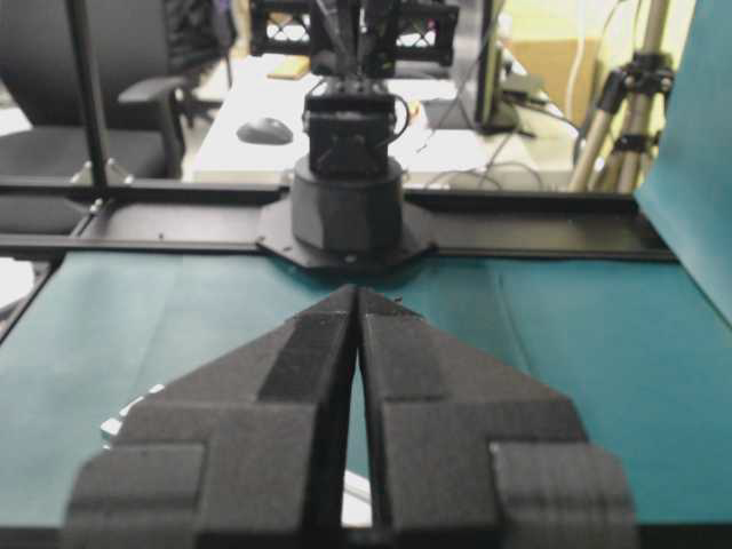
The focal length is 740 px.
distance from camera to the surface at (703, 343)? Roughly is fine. About 684 millimetres
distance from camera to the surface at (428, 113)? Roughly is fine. About 1438 millimetres
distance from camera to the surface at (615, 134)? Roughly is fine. About 1141 millimetres
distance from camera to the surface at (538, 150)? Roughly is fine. About 1275 millimetres
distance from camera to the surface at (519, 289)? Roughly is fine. About 761 millimetres
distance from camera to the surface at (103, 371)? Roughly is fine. About 631 millimetres
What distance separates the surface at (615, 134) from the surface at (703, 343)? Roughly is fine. About 544 millimetres
